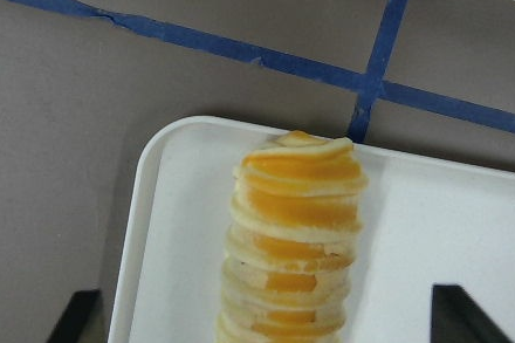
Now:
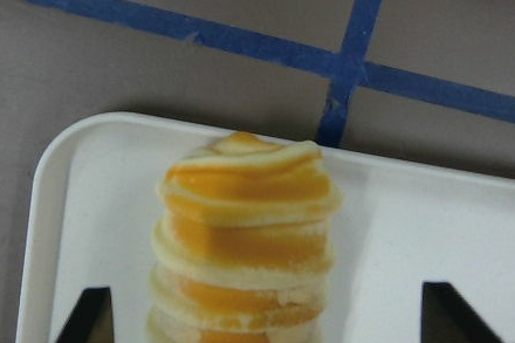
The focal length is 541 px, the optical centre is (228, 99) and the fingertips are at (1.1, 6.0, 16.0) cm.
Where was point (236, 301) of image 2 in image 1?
[295, 251]
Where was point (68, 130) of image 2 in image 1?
[165, 129]
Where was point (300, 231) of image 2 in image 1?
[340, 201]
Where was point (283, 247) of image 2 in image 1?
[329, 212]
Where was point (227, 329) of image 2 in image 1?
[289, 271]
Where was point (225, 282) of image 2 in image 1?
[288, 237]
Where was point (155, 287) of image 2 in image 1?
[231, 242]
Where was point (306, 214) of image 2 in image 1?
[345, 189]
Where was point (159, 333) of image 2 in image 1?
[233, 277]
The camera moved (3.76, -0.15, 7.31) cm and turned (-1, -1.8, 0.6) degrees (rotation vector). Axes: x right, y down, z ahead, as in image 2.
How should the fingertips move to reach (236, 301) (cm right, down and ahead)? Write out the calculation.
Match in image 1: (295, 251)
Lens distortion: small
Without the rotation = (295, 251) rotated by (1, 1.8, -0.6) degrees = (314, 241)
Disparity in x = 314 − 236 = 78 px
Pixels from centre = 314 − 228 = 86 px
Depth = (focal length × move right − pixels from centre × move ahead) / disparity = (541 × 3.76 − 86 × 7.31) / 78 = (2034.16 − 628.66) / 78 = 1405.5 / 78 = 18.0 cm
Right of the camera = (x − centre x) × depth / focal length = (236 − 228) × 18.0 / 541 = 0.3 cm
Down from the camera = (y − centre y) × depth / focal length = (301 − 99) × 18.0 / 541 = 6.7 cm
Offset = (right, down, depth) − fingertips = (0.3, 6.7, 18.0) − (1.1, 6.0, 16.0) = (-0.8, 0.7, 2.0) cm
Between the fingers? no
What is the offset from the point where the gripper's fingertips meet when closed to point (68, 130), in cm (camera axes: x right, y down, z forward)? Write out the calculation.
Match in image 1: (165, 129)
Lens distortion: small
Without the rotation = (165, 129) rotated by (1, 1.8, -0.6) degrees = (182, 120)
Disparity in x = 182 − 68 = 114 px
Pixels from centre = 182 − 228 = -46 px
Depth = (focal length × move right − pixels from centre × move ahead) / disparity = (541 × 3.76 − (-46) × 7.31) / 114 = (2034.16 − (-336.26)) / 114 = 2370.42 / 114 = 20.8 cm
Right of the camera = (x − centre x) × depth / focal length = (68 − 228) × 20.8 / 541 = -6.2 cm
Down from the camera = (y − centre y) × depth / focal length = (130 − 99) × 20.8 / 541 = 1.2 cm
Offset = (right, down, depth) − fingertips = (-6.2, 1.2, 20.8) − (1.1, 6.0, 16.0) = (-7.3, -4.8, 4.8) cm
Between the fingers? no
